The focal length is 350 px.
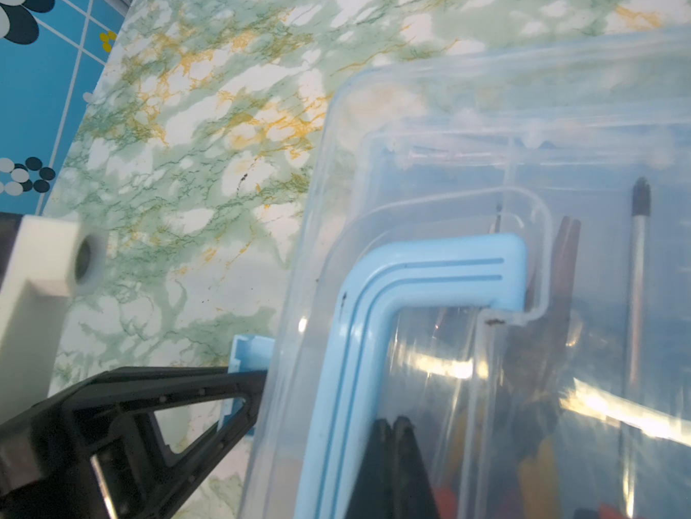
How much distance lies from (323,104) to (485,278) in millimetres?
258

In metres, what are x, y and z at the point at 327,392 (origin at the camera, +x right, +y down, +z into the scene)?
(-0.004, 0.036, 0.104)

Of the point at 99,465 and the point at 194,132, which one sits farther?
the point at 194,132

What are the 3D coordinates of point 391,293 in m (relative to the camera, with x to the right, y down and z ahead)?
(0.015, 0.010, 0.103)

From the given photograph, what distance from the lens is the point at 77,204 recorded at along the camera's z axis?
45.0cm

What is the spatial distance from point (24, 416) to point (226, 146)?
261 millimetres

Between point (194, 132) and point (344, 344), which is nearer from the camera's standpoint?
point (344, 344)

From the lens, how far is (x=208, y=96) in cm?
38.3

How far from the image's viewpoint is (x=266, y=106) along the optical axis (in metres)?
0.337

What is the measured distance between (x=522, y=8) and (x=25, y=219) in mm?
316

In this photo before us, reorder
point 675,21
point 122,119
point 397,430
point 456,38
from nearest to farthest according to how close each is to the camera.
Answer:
point 397,430 < point 675,21 < point 456,38 < point 122,119

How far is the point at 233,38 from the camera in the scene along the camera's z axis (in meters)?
0.389

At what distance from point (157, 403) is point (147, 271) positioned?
0.746ft

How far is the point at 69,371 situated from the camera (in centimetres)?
37.7

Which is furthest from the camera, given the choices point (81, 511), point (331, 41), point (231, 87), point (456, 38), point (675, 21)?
point (231, 87)

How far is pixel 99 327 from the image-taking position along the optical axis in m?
0.373

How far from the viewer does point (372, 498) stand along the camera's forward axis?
0.222ft

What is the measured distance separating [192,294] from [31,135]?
407mm

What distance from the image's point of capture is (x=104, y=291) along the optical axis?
15.07 inches

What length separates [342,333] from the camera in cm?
10.6

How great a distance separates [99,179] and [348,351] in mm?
458

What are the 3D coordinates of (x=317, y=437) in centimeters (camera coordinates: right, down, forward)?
(-0.7, 4.7, 10.2)

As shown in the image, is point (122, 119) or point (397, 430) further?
point (122, 119)
